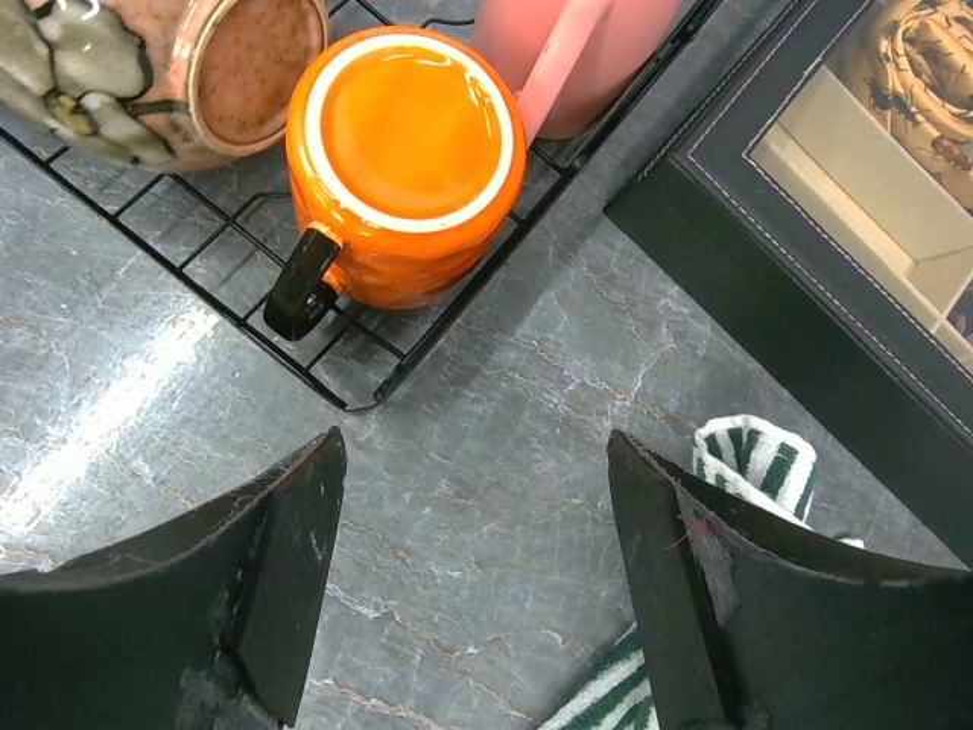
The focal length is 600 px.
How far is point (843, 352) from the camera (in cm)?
27.9
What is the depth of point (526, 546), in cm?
30.3
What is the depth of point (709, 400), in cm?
33.2
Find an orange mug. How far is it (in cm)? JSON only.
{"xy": [408, 137], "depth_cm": 20.2}
